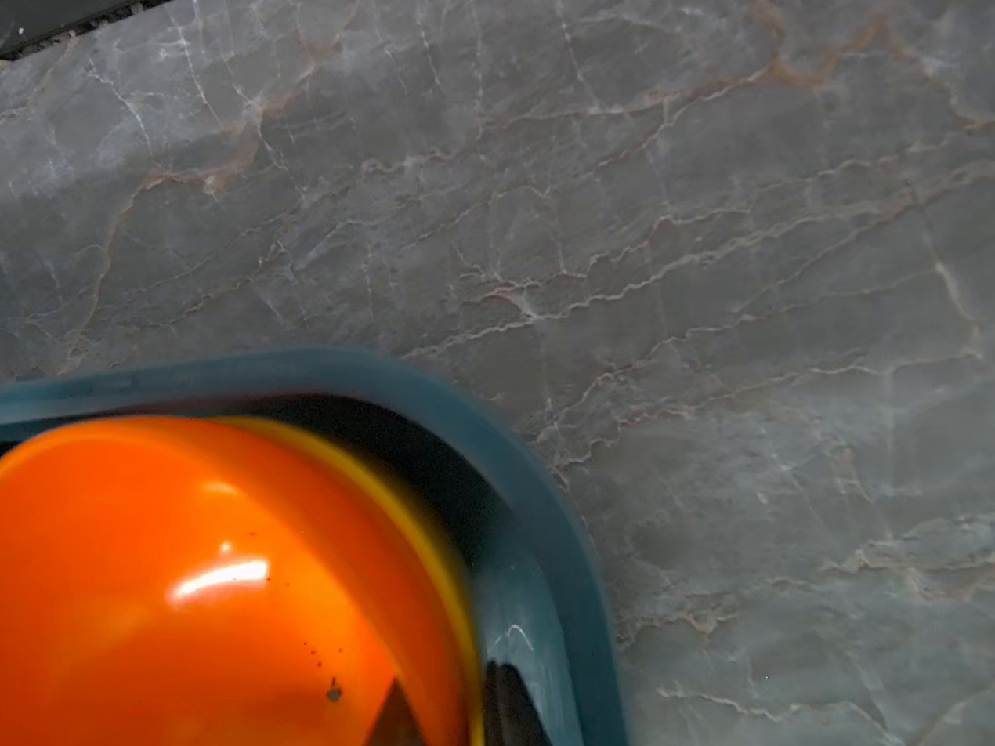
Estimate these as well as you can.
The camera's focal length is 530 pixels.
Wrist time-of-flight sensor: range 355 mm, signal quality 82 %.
[request] How much does the wrist need to advance for the fingertips to be even with the orange bowl at pixel 166,616?
[reply] 0.023 m
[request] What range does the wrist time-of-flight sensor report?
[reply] 355 mm
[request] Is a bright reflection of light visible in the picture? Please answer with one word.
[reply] Yes
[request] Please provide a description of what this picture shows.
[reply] The picture shows a glossy orange bowl with a yellow rim behind it, resting inside a blue-grey container on a grey, marble-patterned surface.
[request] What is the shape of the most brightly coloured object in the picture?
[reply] Round and hollow.
[request] What's the sideways correction so the jaws line up with the orange bowl at pixel 166,616?
[reply] left 0.063 m
